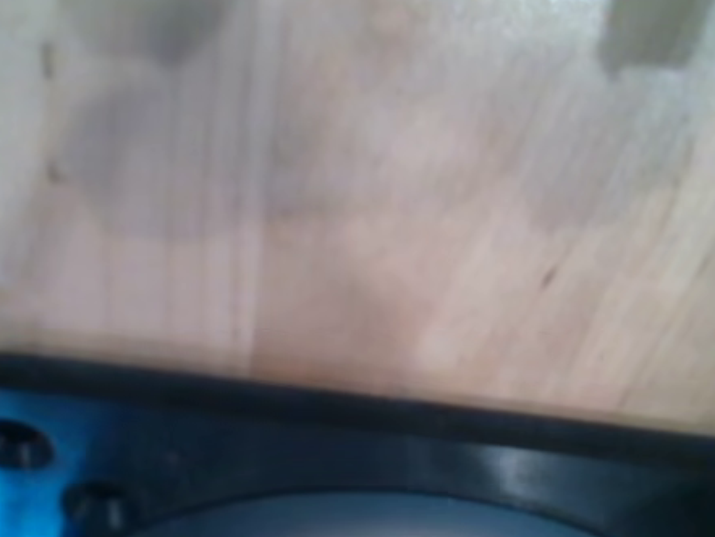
> depth from camera for pixel (151, 199)
Use centimetres.
Depth: 11.2 cm.
> From where this photo was taken, how far away is pixel (473, 392) (centimetres)?
Roughly 13.3 cm.
> If I'm looking through this camera, how far away is pixel (372, 359) (centimetres)?
12.9 cm, roughly.
> Out of pixel (686, 298) and pixel (117, 510), which is closer in?
Pixel (686, 298) is nearer the lens.
> What distance separates pixel (160, 211) from the camera (centimetres)?
11.4 cm.
> Judging from the image, how far is pixel (473, 392) from pixel (160, 211) (centimetres)?
My estimate is 4.9 cm.
> Camera distance of pixel (460, 440) (centimetres)?
Close to 13.2 cm.
